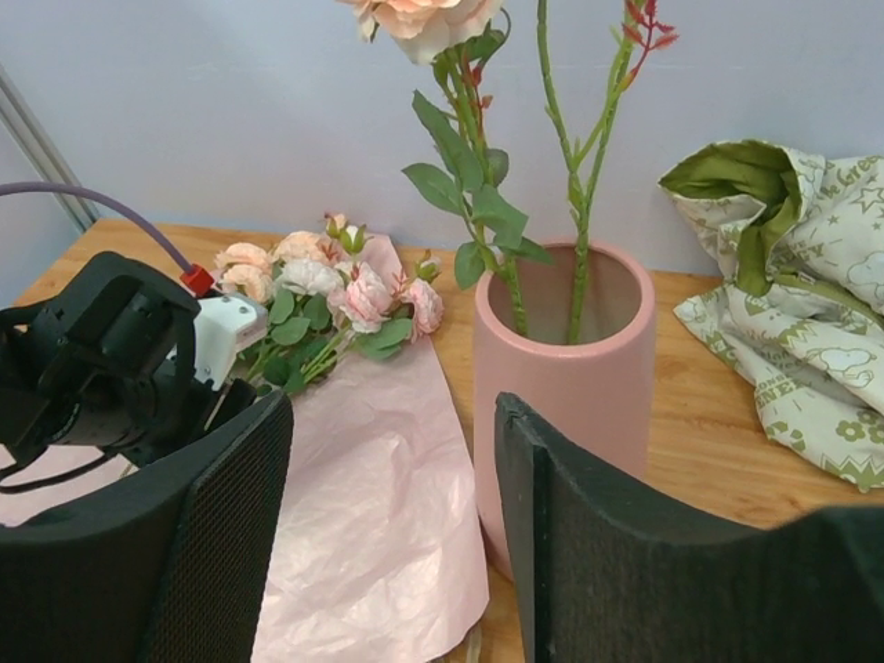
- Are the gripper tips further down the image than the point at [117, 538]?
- No.
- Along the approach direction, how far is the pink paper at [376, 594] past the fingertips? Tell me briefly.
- 61 mm more.
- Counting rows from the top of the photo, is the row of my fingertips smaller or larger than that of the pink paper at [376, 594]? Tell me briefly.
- The row number is smaller for the fingertips.
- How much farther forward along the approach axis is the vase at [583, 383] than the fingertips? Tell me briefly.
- Around 79 mm to go.
